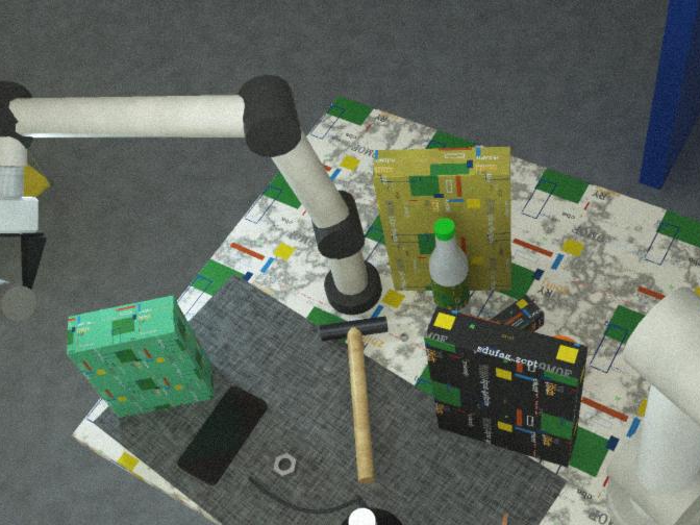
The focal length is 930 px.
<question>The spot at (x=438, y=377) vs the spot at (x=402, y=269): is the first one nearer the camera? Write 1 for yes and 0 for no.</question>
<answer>1</answer>
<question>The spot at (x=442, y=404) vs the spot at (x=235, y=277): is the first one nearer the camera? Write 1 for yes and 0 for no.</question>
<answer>1</answer>
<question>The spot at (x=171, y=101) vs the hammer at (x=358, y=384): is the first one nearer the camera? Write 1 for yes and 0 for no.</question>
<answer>1</answer>
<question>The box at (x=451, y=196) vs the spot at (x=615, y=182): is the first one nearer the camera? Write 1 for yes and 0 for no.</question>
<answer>1</answer>
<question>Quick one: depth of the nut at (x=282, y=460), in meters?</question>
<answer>1.43 m</answer>
